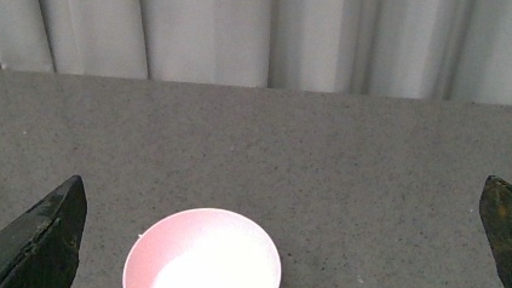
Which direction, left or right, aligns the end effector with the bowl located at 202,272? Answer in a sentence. The bowl located at 202,272 lies to the gripper's left.
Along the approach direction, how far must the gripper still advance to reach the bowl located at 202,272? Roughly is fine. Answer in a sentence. Depth-wise, along the approach, the bowl located at 202,272 lies in front of the fingers by 20 centimetres.
